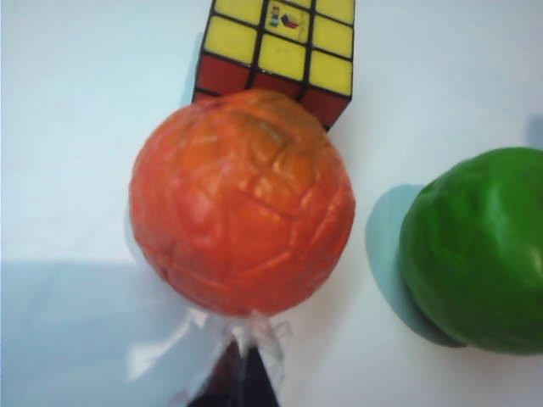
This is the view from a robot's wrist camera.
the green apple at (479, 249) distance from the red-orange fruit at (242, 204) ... 0.086 m.
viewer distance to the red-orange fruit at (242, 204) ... 0.098 m.
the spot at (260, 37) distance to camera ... 0.140 m.
